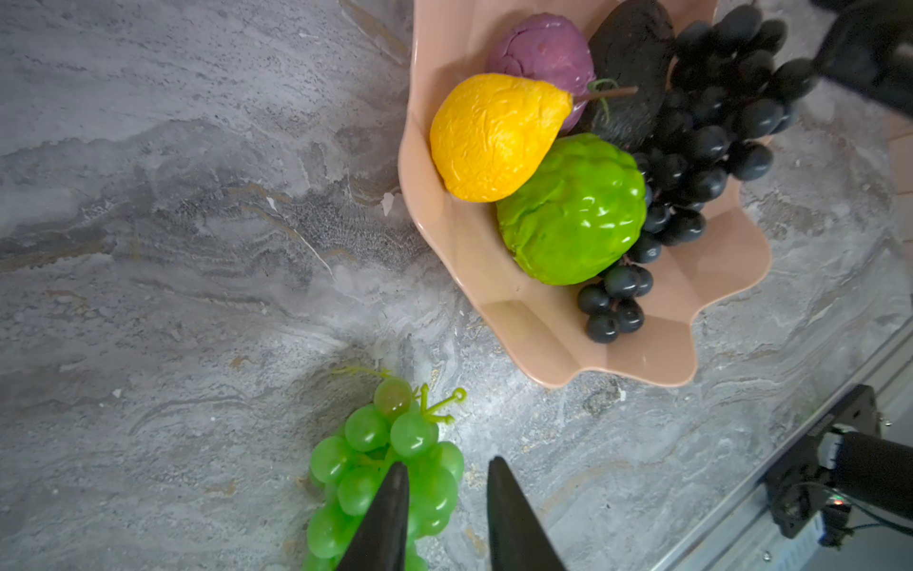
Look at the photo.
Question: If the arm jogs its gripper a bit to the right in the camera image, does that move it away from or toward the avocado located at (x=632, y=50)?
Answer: toward

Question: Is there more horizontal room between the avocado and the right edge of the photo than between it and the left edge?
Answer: no

